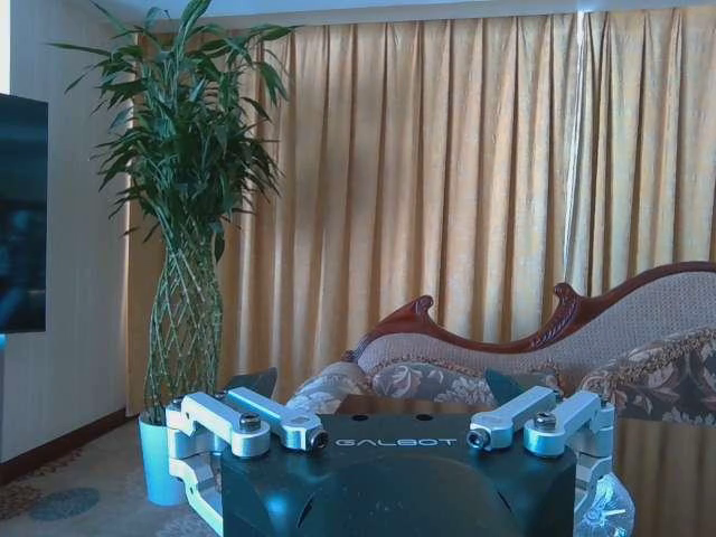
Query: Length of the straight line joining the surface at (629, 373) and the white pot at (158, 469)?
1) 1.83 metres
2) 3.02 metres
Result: 1
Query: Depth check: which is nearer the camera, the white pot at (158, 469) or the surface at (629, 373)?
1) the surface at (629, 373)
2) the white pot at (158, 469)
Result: 1
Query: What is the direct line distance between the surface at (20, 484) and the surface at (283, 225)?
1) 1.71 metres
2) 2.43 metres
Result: 1
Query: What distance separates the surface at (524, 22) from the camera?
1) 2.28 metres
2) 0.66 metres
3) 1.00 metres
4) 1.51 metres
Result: 1
